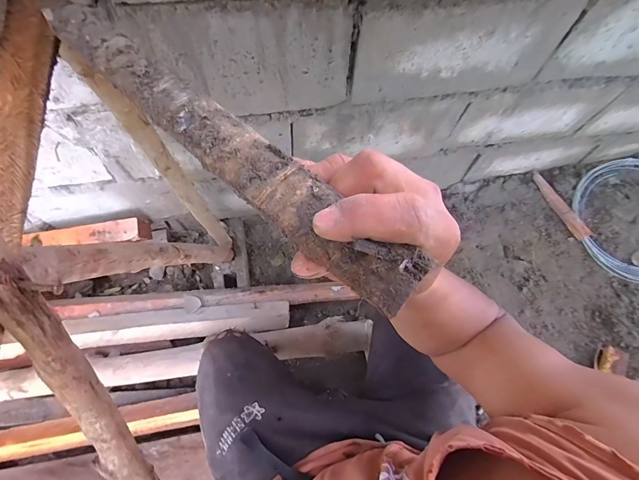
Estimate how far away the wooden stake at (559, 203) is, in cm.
109.4
